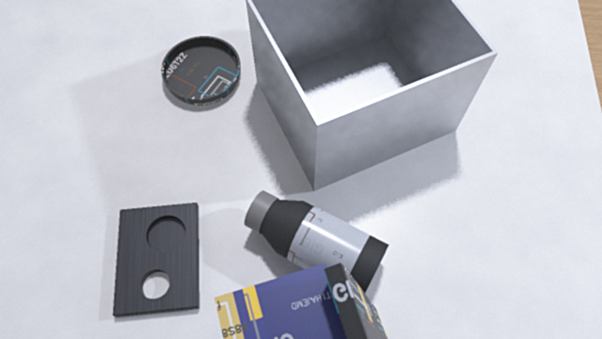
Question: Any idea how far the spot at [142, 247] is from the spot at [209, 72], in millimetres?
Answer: 170

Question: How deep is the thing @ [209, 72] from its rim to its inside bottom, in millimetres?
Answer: 9

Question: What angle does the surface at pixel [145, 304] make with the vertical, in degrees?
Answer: 90

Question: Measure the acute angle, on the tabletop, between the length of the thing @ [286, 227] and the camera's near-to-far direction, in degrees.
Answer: 61

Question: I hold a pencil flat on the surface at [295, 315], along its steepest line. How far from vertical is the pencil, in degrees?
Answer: 90

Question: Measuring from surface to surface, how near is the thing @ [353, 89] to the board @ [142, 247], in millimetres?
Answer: 89

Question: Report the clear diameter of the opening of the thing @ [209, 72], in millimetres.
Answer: 67

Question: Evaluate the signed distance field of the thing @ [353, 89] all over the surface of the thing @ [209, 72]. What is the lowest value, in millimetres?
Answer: 14

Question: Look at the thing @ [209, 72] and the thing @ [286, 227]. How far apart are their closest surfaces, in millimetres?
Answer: 107

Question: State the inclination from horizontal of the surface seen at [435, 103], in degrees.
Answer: 90

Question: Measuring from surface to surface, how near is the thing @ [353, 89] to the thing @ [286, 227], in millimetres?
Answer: 21

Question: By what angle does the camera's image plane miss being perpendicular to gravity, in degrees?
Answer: 27

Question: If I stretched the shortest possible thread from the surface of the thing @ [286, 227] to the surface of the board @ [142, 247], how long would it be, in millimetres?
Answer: 39

